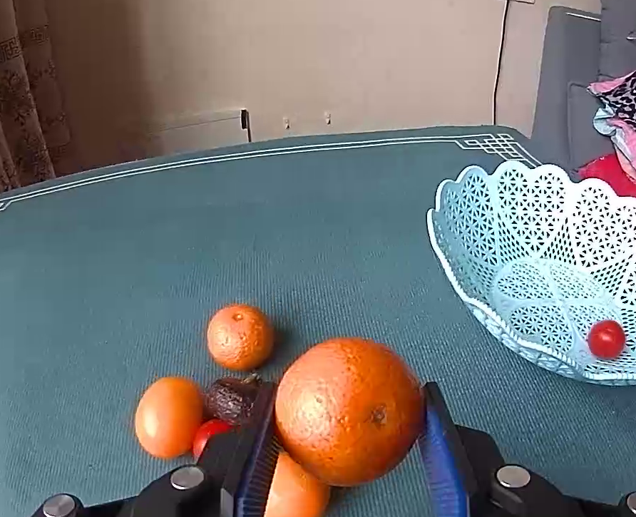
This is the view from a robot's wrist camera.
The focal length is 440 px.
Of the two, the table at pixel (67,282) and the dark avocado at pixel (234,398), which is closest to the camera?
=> the dark avocado
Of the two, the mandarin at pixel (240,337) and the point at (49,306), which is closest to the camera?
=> the mandarin at pixel (240,337)
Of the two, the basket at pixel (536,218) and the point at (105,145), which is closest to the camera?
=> the basket at pixel (536,218)
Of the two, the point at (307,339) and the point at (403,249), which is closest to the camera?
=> the point at (307,339)
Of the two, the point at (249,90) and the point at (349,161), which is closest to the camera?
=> the point at (349,161)
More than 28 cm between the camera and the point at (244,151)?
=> yes
